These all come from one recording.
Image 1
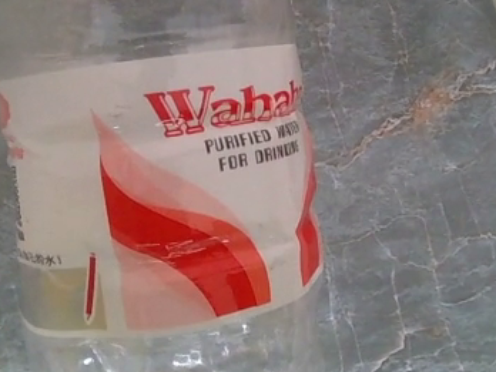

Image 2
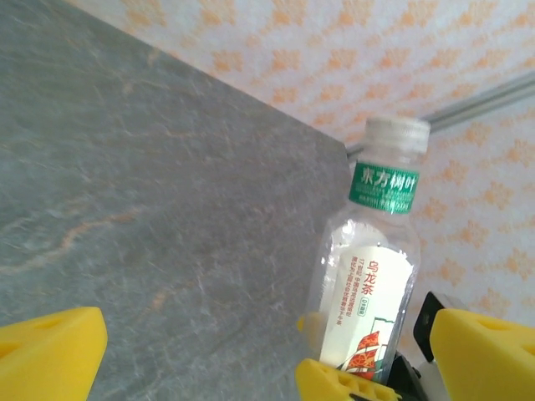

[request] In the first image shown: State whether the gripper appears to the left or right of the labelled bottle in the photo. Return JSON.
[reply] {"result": "right"}
